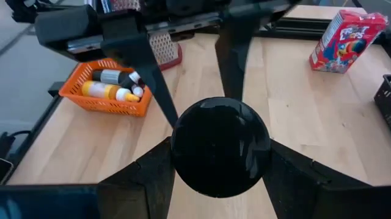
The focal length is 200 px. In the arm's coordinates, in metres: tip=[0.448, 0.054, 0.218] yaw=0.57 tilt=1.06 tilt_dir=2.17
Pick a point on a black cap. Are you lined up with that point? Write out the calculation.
Black cap: pixel (219, 148)
Where the gripper would land if it went straight down: (215, 143)
Error right in the picture ≈ 0.001 m
Error up in the picture ≈ -0.011 m
Picture right, in the arm's axes = (cos(yaw), sin(yaw)) = (cos(0.57), sin(0.57)) = (0.842, 0.540)
Picture up, in the arm's axes = (-sin(yaw), cos(yaw)) = (-0.540, 0.842)
Move = error right × picture right + error up × picture up = 0.001 × (0.842, 0.540) + (-0.011) × (-0.540, 0.842) = (0.007, -0.009) m
Target = tip + move = (0.448, 0.054) + (0.007, -0.009) = (0.455, 0.045) m
Distance to move = √(0.007² + (-0.009)²) = 0.011 m
Lined up (within 0.02 m)? 0.011 < 0.02, so yes
